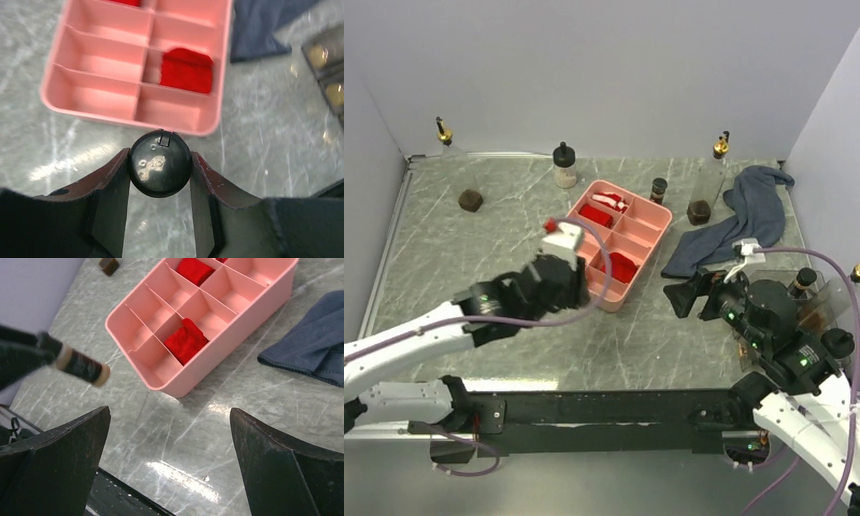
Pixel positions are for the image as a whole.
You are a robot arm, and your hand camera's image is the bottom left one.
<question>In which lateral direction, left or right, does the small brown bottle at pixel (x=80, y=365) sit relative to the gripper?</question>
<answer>Confirmed: left.</answer>
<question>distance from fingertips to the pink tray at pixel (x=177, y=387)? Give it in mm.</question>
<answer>Looks like 202 millimetres.</answer>
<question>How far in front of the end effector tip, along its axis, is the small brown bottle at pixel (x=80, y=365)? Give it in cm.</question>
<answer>Close to 11.9 centimetres.</answer>
